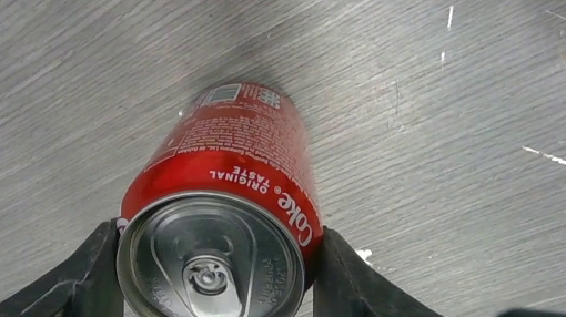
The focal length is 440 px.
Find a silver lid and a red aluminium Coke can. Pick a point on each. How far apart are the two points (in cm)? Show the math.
Silver lid: at (211, 268), depth: about 12.2 cm
Red aluminium Coke can: at (221, 227), depth: about 12.0 cm
Offset across the image: about 1.2 cm
Depth offset = 12.2 - 12.0 = 0.2 cm
Distance = sqrt(offset across the image^2 + depth offset^2) = sqrt(1.2^2 + 0.2^2) = 1.2 cm
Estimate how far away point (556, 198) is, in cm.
21.8
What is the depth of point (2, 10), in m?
0.211
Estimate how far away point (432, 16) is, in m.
0.190
